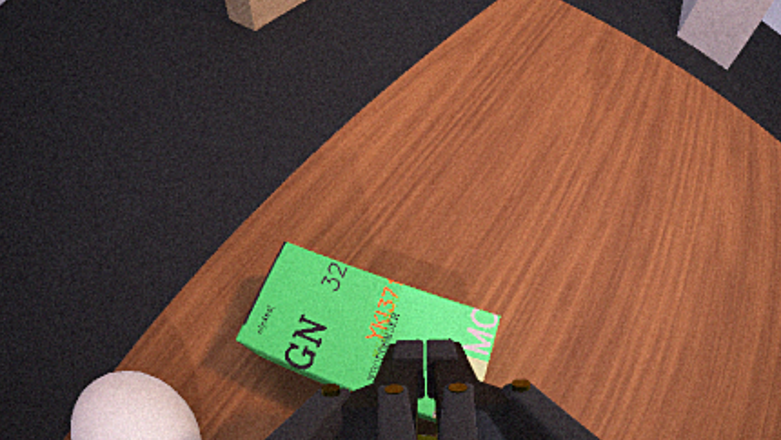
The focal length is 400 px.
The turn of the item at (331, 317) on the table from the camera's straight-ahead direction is 73 deg.
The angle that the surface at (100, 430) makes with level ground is 7 deg.
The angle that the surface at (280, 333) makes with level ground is 0 deg.
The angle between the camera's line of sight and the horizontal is 61 deg.
